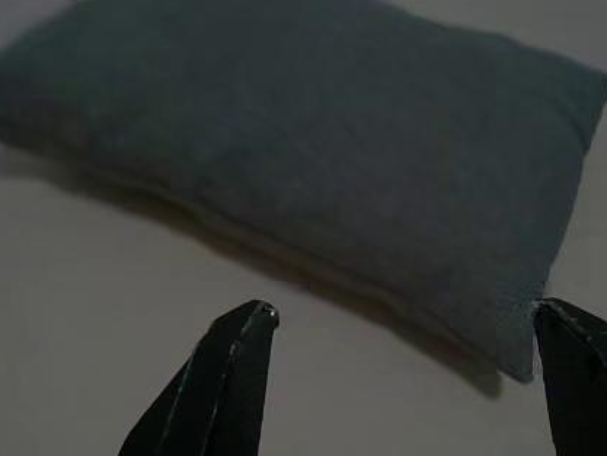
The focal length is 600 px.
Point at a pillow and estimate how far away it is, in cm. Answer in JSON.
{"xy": [401, 149], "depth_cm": 34.4}
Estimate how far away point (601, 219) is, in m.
0.479
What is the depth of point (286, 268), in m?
0.416
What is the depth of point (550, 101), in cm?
40.4
